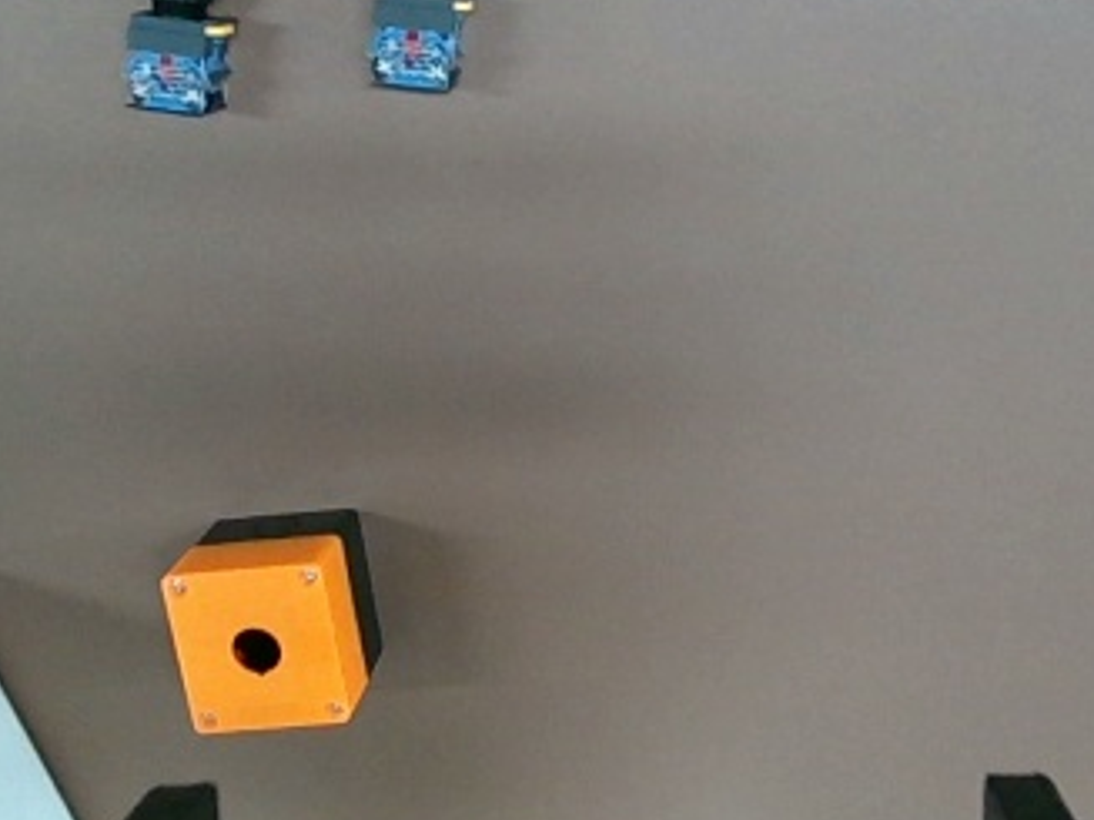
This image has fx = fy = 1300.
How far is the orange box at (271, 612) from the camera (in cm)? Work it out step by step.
Real size ≈ 9.7 cm
Endpoints: (264, 516), (281, 726)
Apparent size = √((281 - 264)² + (726 - 516)²) = 211 px
Depth = focal length · real size / apparent size = 1300 · 9.7 / 211 = 59.8 cm
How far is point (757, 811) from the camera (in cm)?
65.8
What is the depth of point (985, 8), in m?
0.554
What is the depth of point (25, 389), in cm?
60.5
